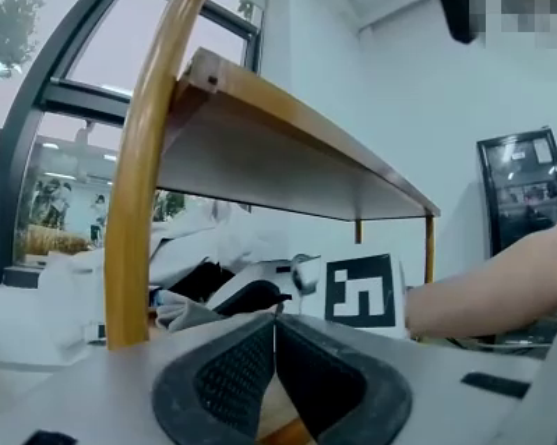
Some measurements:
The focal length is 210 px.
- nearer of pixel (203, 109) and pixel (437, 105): pixel (203, 109)
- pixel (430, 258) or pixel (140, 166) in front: pixel (140, 166)
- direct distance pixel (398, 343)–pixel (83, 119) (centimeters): 98
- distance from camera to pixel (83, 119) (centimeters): 54
